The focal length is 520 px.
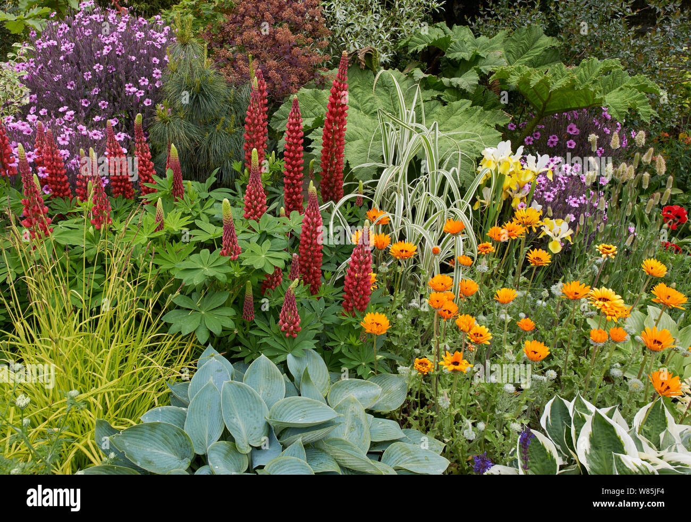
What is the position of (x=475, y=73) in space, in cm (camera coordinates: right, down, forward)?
(127, -182, 501)

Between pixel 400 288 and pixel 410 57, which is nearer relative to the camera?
pixel 400 288

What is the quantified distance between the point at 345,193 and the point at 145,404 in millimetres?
2365

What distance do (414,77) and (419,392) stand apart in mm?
3476

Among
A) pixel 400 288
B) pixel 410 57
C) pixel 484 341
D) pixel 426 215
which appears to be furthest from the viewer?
pixel 410 57

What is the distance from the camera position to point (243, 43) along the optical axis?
4641 mm

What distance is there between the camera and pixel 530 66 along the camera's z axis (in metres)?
5.47

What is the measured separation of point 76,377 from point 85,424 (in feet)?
0.88

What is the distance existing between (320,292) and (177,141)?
165 cm

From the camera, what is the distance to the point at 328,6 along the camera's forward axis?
597 cm

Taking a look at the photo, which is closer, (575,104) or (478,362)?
(478,362)

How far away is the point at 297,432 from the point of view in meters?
2.29

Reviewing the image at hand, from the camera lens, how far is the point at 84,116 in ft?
14.3

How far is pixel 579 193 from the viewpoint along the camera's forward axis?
4352mm

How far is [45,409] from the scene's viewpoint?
7.19 feet

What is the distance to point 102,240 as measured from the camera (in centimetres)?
280

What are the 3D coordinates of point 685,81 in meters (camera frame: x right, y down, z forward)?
(3.83, -2.02, 5.81)

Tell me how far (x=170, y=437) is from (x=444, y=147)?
310 centimetres

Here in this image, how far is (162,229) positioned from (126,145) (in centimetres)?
174

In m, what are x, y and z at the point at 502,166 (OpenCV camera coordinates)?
(1.01, -0.61, 3.34)

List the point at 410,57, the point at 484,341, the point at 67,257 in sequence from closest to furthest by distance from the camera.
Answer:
the point at 484,341, the point at 67,257, the point at 410,57

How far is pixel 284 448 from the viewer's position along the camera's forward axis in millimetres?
2283

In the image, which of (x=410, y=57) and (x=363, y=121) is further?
(x=410, y=57)
